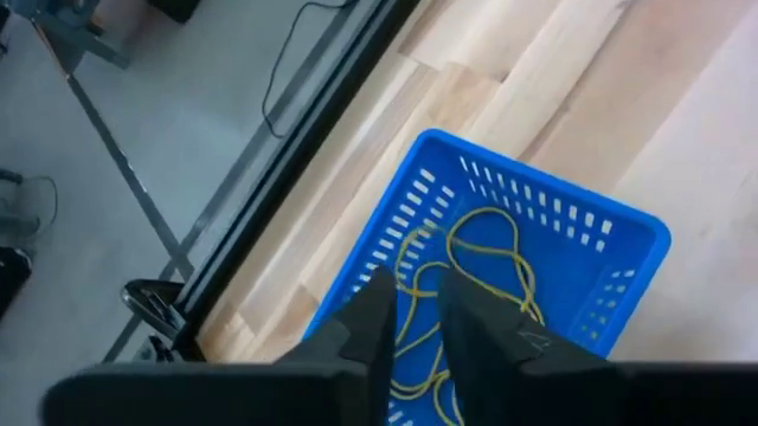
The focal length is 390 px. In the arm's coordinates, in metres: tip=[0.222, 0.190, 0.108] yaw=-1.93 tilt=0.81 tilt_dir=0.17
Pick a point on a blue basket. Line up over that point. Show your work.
Blue basket: pixel (593, 243)
Spot straight below the gripper: (502, 313)
Gap right in the picture ≈ 0.049 m
Gap up in the picture ≈ 0.028 m
Picture right, in the arm's axes = (cos(yaw), sin(yaw)) = (cos(-1.93), sin(-1.93)) = (-0.352, -0.936)
Picture up, in the arm's axes = (-sin(yaw), cos(yaw)) = (0.936, -0.352)
Move = gap right × picture right + gap up × picture up = 0.049 × (-0.352, -0.936) + 0.028 × (0.936, -0.352) = (0.009, -0.056) m
Target = tip + move = (0.222, 0.190) + (0.009, -0.056) = (0.231, 0.134) m
Distance to move = √(0.009² + (-0.056)²) = 0.057 m
Already lined up (within 0.02 m)? 0.057 ≥ 0.02, so no
